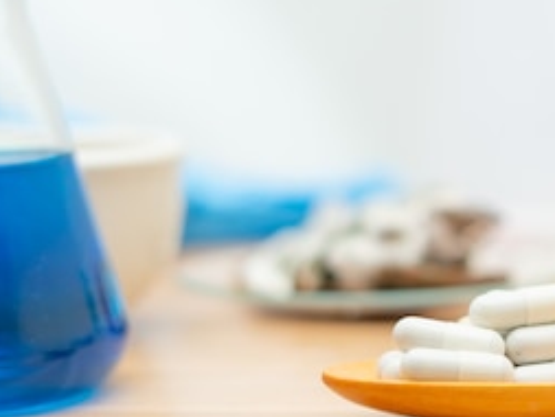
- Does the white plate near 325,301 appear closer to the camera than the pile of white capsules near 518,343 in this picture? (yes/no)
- no
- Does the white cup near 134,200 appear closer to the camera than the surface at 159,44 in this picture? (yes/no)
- yes
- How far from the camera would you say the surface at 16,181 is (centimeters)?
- I'd say 50.9 centimeters.
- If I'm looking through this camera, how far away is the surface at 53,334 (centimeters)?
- It's 51.0 centimeters away.
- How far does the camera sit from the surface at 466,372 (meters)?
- The depth is 0.485 meters.
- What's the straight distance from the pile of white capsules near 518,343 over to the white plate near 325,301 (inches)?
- Roughly 5.1 inches in a straight line.
